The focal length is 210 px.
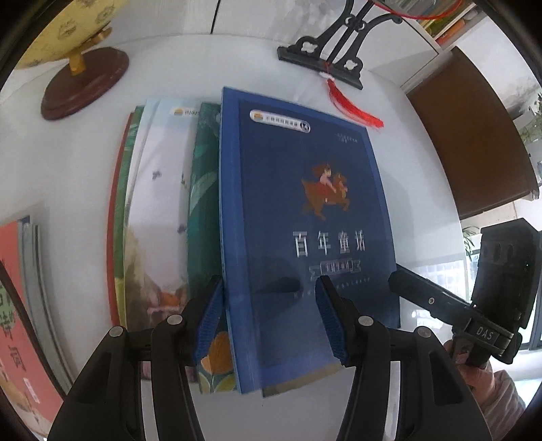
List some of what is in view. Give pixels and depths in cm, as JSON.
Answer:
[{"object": "white table", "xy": [417, 190], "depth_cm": 26.6}, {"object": "black stand", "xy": [325, 58], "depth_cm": 24.9}]

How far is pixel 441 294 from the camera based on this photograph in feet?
0.35

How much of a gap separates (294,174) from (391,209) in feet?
0.52

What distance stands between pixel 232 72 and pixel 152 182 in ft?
0.58

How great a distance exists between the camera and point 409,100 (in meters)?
0.40

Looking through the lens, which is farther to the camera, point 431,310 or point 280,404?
point 280,404

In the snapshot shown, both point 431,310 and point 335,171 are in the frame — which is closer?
point 431,310

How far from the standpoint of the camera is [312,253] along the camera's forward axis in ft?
0.46

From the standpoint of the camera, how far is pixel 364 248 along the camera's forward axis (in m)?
0.16

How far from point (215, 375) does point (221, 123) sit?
0.17 meters

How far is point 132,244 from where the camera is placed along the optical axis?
0.382 ft

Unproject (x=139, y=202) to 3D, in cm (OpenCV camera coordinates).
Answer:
(-8.8, -1.7, 12.4)

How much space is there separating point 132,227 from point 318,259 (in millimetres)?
129

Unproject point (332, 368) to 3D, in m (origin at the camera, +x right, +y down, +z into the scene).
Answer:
(0.049, 0.107, 0.127)

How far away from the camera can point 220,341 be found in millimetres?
115

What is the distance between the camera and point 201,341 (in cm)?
6.8

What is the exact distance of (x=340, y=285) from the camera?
5.66 inches

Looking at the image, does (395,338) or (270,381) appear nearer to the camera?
(395,338)
